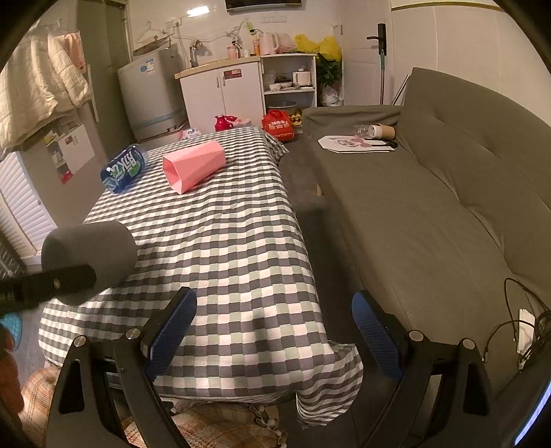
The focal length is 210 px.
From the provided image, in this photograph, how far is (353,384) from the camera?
15.4 cm

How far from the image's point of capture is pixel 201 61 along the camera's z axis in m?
1.529

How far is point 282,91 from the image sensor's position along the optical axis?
64.04 inches

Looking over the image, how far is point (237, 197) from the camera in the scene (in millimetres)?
288

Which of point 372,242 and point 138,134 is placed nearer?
point 372,242

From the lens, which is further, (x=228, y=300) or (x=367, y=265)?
(x=367, y=265)

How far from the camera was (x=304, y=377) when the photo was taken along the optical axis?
0.420 ft

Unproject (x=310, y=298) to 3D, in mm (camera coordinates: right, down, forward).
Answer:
(30, 57, 174)

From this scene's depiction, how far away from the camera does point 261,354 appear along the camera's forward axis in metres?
0.141

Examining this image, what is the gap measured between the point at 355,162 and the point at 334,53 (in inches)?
60.73

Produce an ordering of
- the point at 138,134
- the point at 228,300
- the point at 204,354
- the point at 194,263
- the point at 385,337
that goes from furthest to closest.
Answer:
the point at 138,134 > the point at 194,263 > the point at 228,300 > the point at 204,354 > the point at 385,337

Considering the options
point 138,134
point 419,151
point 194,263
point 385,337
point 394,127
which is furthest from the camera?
point 138,134

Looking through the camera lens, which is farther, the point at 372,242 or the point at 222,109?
the point at 222,109

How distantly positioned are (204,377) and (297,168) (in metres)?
1.415

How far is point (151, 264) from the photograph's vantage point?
0.705 ft

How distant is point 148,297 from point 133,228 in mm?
137

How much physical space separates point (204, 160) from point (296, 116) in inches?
70.38

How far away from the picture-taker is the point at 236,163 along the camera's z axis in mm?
365

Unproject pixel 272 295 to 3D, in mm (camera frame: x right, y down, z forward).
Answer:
(-3, 54, 175)

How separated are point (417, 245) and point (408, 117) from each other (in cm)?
73.7

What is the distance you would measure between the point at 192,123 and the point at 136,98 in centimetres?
62.3

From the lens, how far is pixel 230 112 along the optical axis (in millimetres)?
1650

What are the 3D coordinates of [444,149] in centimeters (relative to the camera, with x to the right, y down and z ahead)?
(66.8, -32.6, 59.3)
